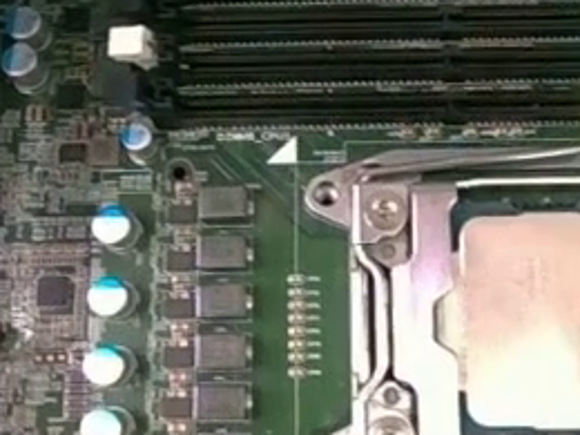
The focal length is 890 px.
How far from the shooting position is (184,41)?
0.647 feet

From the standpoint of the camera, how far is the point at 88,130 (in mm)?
198

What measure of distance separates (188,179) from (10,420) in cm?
6.2

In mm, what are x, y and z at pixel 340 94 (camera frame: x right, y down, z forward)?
(11, -27, 196)

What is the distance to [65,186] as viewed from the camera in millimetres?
197

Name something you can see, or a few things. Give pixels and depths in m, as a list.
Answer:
- cpu cover (395,295): 0.182 m

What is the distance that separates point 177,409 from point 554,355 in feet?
0.252

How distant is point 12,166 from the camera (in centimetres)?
19.8

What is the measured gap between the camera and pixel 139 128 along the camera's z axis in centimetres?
19.0

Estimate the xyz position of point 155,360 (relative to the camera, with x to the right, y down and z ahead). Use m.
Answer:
(-0.028, 0.030, 0.187)

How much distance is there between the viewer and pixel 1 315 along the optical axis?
19.1 cm

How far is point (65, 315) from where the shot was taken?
0.625ft

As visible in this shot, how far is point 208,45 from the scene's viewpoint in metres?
0.200

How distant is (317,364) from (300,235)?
2.8 centimetres

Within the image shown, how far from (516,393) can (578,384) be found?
0.012 metres
